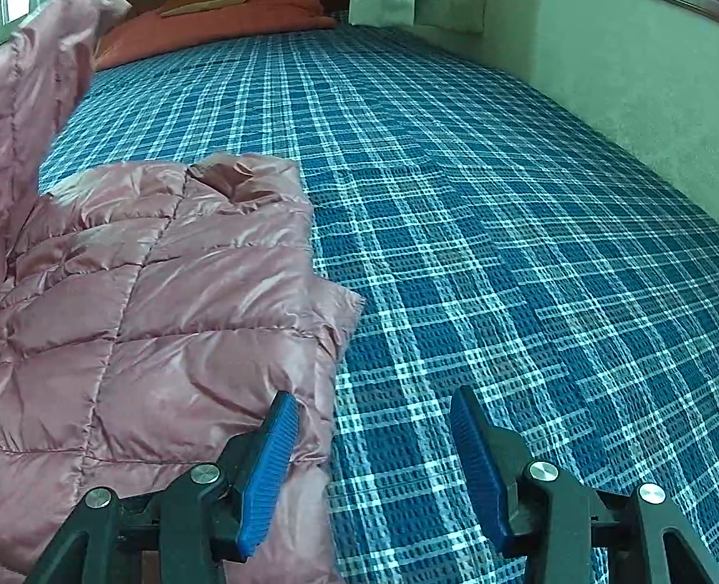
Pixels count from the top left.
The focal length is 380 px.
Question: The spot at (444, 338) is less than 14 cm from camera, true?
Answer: No

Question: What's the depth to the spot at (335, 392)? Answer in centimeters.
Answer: 18.2

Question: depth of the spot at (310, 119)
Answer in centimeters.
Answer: 41.7

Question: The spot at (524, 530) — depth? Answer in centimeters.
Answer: 5.9

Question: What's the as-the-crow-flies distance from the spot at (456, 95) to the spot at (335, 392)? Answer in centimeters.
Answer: 51.3

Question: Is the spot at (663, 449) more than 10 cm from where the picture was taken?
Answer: Yes

